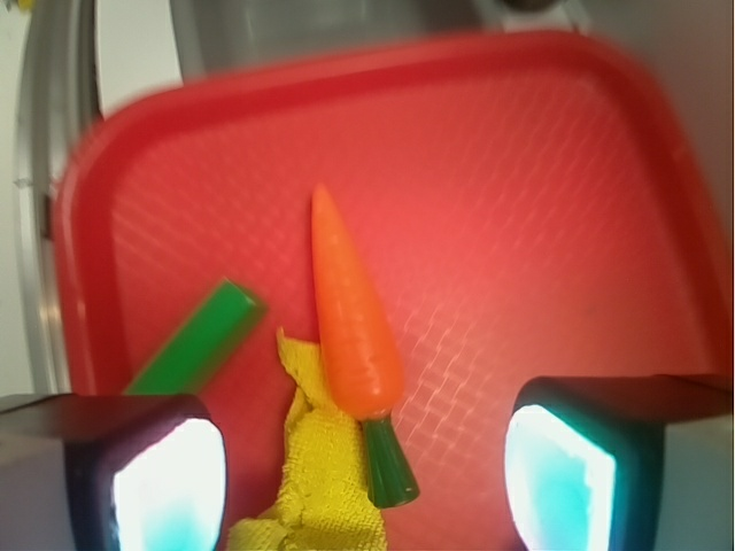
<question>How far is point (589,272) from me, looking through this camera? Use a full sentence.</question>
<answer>The camera is separated from point (589,272) by 18.3 cm.</answer>
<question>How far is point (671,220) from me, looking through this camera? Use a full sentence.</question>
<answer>The camera is separated from point (671,220) by 18.4 cm.</answer>
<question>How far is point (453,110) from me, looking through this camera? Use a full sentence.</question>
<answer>The camera is separated from point (453,110) by 19.0 cm.</answer>
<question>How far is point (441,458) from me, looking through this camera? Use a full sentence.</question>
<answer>The camera is separated from point (441,458) by 16.6 cm.</answer>
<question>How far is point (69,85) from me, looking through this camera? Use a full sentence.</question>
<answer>The camera is separated from point (69,85) by 18.3 cm.</answer>
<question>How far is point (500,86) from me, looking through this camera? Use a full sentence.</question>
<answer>The camera is separated from point (500,86) by 19.4 cm.</answer>
